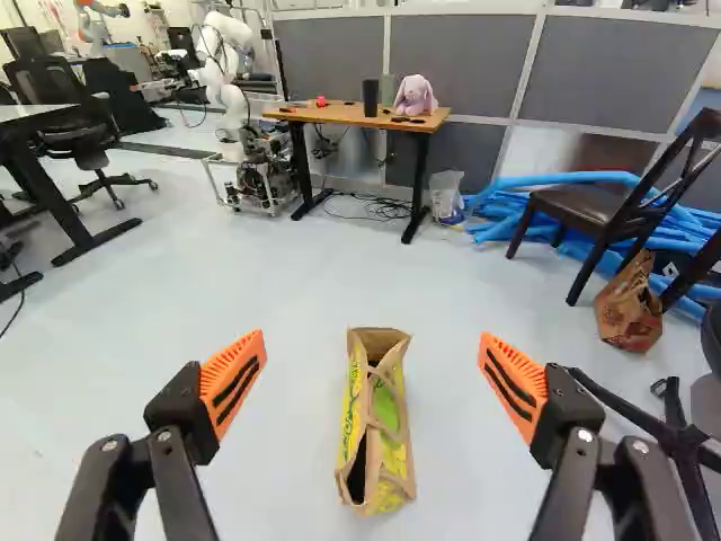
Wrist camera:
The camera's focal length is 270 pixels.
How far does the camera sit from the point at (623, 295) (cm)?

Roughly 112.9 centimeters.

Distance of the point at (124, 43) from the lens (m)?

Roughly 5.004 meters from the viewpoint.

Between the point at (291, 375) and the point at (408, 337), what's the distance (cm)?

It's about 53.6 centimeters.

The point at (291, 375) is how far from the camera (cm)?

Roughly 106.7 centimeters.

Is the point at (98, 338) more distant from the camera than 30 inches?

yes

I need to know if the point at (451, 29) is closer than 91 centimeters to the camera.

no

